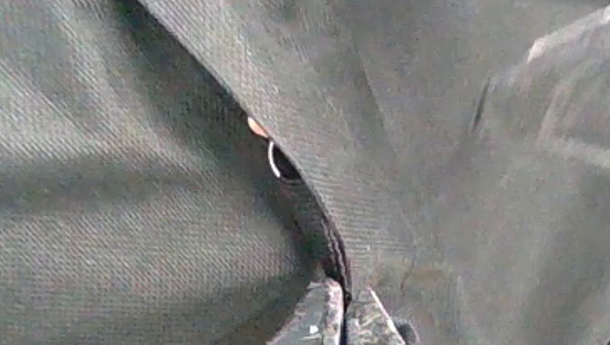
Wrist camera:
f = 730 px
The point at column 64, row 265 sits 15.5 cm from the camera.
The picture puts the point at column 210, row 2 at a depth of 16.4 cm.
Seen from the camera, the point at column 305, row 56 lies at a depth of 18.9 cm.
